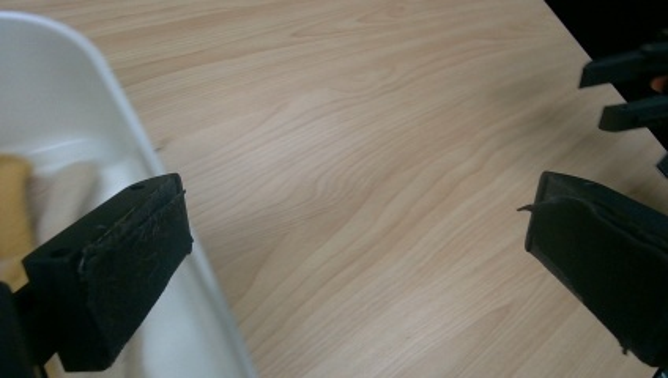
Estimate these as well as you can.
**In this image, which is closer: pixel x=452, y=68 or pixel x=397, y=186?**
Pixel x=397, y=186.

**How far into the scene is pixel x=314, y=52, counting from the camera? Don't use digits.**
Thirty-one centimetres.

**Please tell me the depth of pixel x=383, y=232 as seen from the camera. Don't use digits.**
Twenty-seven centimetres.

**Estimate the camera's range to pixel x=451, y=82. Don't use digits.**
Thirty-five centimetres.

**Pixel x=612, y=137 — depth? Don't use digits.**
Forty centimetres.

**How much distance separates the camera from pixel x=276, y=285? Don't use digits.**
Twenty-three centimetres.

